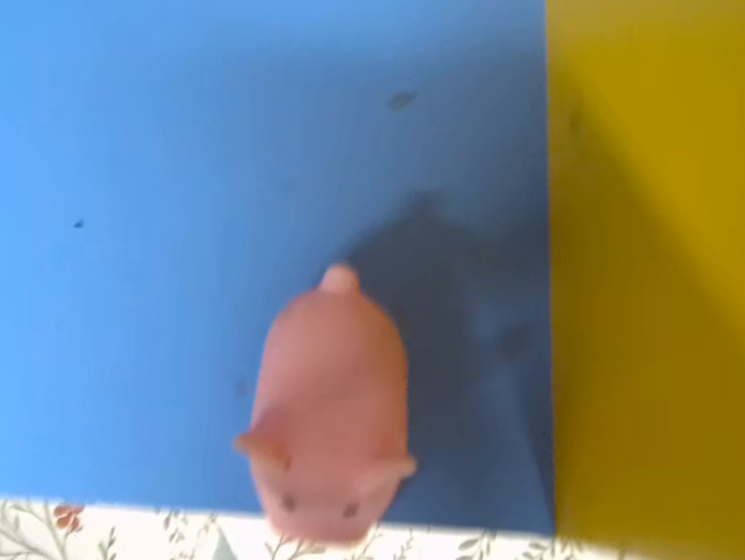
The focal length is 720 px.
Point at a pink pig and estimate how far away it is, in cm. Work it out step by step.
Pixel: (327, 440)
Edges: (256, 382), (406, 428)
Apparent size = √((406 − 256)² + (428 − 382)²) = 157 px
True size ≈ 2.9 cm
Distance = focal length × true size ÷ apparent size = 720 × 2.9 ÷ 157 = 13.3 cm
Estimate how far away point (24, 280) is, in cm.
17.0
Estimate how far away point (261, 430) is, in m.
0.137
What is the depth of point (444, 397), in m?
0.156
